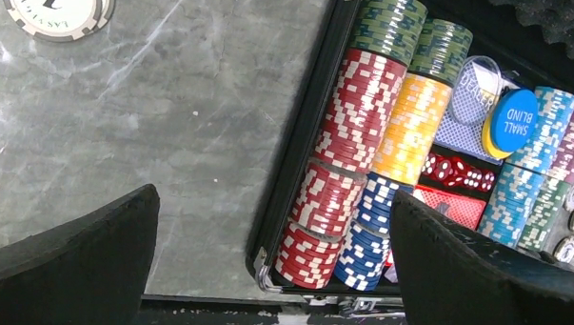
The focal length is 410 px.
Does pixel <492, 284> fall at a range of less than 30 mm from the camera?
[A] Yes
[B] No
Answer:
B
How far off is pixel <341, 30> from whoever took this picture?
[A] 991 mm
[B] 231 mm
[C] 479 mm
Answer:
B
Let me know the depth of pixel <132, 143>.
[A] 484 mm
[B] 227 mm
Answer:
B
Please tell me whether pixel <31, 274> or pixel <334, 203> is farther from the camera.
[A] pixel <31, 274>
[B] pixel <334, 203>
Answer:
B
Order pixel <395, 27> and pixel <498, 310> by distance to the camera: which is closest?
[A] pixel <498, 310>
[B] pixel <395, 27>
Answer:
A
